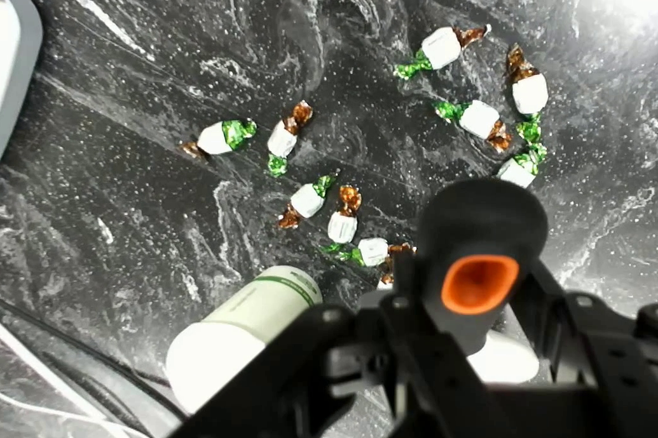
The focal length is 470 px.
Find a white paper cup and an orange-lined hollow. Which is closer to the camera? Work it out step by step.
White paper cup: at (213, 348), depth: about 28.9 cm
Orange-lined hollow: at (482, 275), depth: about 15.4 cm
Depths: 15.4 < 28.9
Closer: orange-lined hollow
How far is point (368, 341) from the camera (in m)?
0.118
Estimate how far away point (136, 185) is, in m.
0.387
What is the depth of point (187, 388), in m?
0.305
